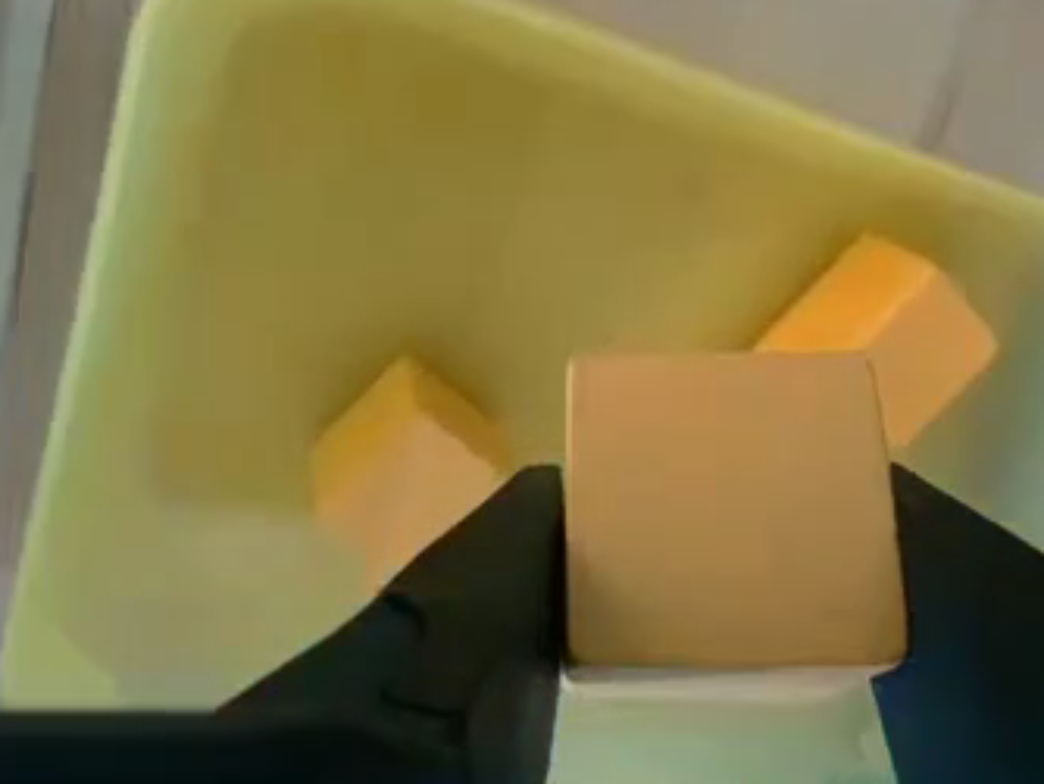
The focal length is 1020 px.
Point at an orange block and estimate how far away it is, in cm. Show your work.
Pixel: (883, 307)
Edge pixels: (820, 280), (946, 406)
Span in the image = √((946 - 820)² + (406 - 280)²) = 178 px
Real span ≈ 4.0 cm
Distance = focal length · real span / span in the image = 1020 · 4.0 / 178 = 22.9 cm
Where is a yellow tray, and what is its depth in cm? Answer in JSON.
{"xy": [423, 176], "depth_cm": 20.5}
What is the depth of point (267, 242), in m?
0.200
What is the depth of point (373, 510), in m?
0.199
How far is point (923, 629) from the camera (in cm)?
8.3
